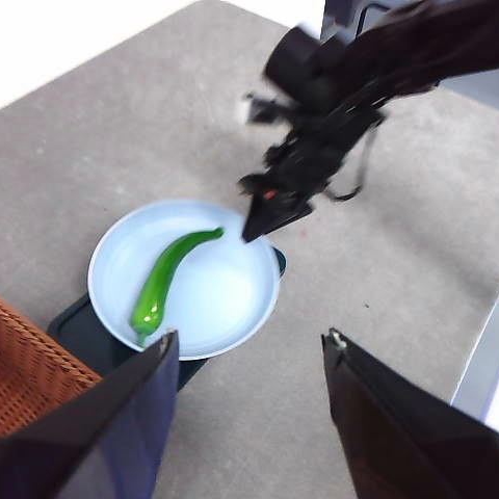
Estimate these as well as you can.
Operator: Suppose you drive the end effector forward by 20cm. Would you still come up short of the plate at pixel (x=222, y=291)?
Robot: yep
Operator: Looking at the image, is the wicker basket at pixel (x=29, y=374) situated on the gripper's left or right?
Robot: left
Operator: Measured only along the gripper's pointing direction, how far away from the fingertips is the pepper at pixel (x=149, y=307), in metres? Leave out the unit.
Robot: 0.331
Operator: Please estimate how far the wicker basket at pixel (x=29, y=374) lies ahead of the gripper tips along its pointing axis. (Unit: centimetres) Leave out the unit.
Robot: 29.2
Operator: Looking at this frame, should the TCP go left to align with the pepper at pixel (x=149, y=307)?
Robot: yep
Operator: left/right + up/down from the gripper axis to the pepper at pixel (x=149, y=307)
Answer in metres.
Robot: 0.110 to the left, 0.159 down
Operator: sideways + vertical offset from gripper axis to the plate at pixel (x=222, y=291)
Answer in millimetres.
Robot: 36 to the left, 168 down
